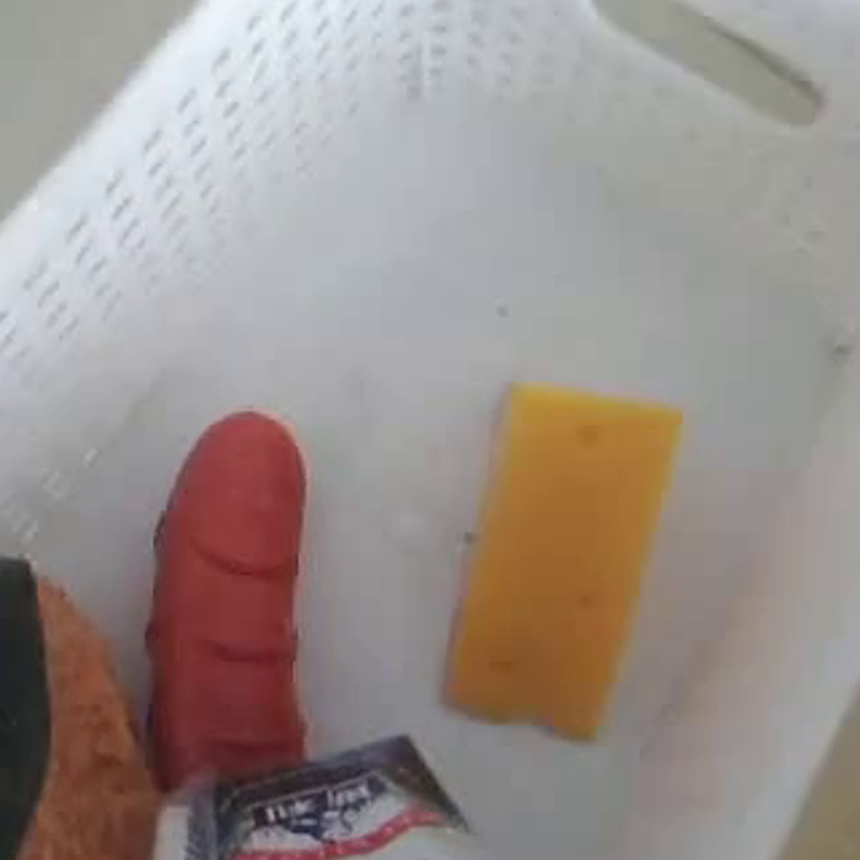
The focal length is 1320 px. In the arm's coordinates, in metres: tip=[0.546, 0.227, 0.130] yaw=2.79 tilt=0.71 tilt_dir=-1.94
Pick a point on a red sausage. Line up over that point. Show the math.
Red sausage: pixel (229, 595)
Going straight down, the gripper lands at: (438, 721)
Offset right in the image: about -0.040 m
Offset up in the image: about 0.020 m
Image right, in the arm's axes = (cos(yaw), sin(yaw)) = (cos(2.79), sin(2.79)) = (-0.939, 0.344)
Image up, in the arm's axes = (-sin(yaw), cos(yaw)) = (-0.344, -0.939)
Move = offset right * image right + offset up * image up = -0.040 * (-0.939, 0.344) + 0.020 * (-0.344, -0.939) = (0.031, -0.033) m
New position = tip + move = (0.546, 0.227) + (0.031, -0.033) = (0.577, 0.194) m
Distance to move = sqrt(0.031^2 + (-0.033)^2) = 0.045 m
Lined up to begin with (within 0.02 m)? 0.045 >= 0.02, so no
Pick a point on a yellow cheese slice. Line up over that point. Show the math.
Yellow cheese slice: pixel (563, 554)
Going straight down, the gripper lands at: (438, 721)
Offset right in the image: about 0.023 m
Offset up in the image: about 0.029 m
Image right, in the arm's axes = (cos(yaw), sin(yaw)) = (cos(2.79), sin(2.79)) = (-0.939, 0.344)
Image up, in the arm's axes = (-sin(yaw), cos(yaw)) = (-0.344, -0.939)
Move = offset right * image right + offset up * image up = 0.023 * (-0.939, 0.344) + 0.029 * (-0.344, -0.939) = (-0.032, -0.019) m
New position = tip + move = (0.546, 0.227) + (-0.032, -0.019) = (0.514, 0.208) m
Distance to move = sqrt((-0.032)^2 + (-0.019)^2) = 0.037 m
Lined up to begin with (within 0.02 m)? 0.037 >= 0.02, so no
